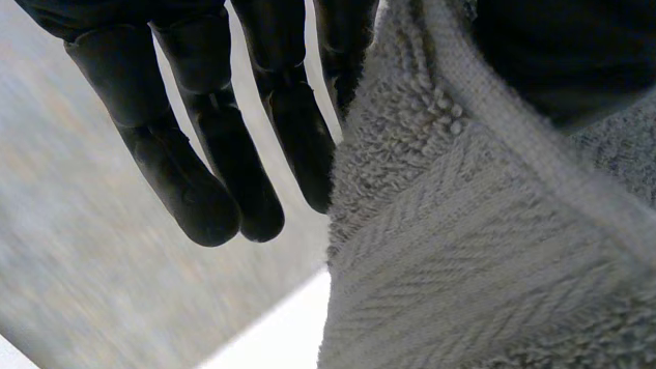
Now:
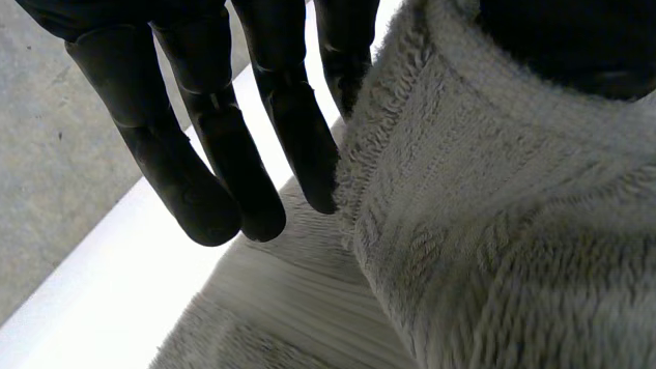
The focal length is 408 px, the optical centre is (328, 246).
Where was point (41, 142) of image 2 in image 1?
[244, 258]
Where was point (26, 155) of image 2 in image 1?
[232, 266]
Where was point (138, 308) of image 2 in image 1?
out of view
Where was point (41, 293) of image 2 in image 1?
[216, 362]
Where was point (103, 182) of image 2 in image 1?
[274, 290]
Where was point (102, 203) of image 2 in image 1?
[269, 304]
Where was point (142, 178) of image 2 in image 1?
[301, 290]
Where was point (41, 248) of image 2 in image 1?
[224, 329]
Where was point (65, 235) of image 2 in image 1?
[240, 323]
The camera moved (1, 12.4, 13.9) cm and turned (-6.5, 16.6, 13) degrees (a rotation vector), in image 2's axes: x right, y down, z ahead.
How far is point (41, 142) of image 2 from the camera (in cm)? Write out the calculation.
Match in image 1: (244, 258)
Lens distortion: small
With the camera's turn undone = (244, 258) rotated by (6.5, -16.6, -13) degrees = (110, 246)
Shift in y = 246 - 142 = 104 px
Pixels from centre = 246 - 246 = 0 px
Depth = (focal length × move down - pixels from centre × move ahead) / shift = (408 × 12.4 - 0 × 13.9) / 104 = (5059.2 - 0) / 104 = 5059.2 / 104 = 48.6 cm
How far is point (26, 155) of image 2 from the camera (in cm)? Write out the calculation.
Match in image 1: (232, 266)
Lens distortion: small
With the camera's turn undone = (232, 266) rotated by (6.5, -16.6, -13) degrees = (98, 257)
Shift in y = 257 - 155 = 102 px
Pixels from centre = 257 - 246 = 11 px
Depth = (focal length × move down - pixels from centre × move ahead) / shift = (408 × 12.4 - 11 × 13.9) / 102 = (5059.2 - 152.9) / 102 = 4906.3 / 102 = 48.1 cm
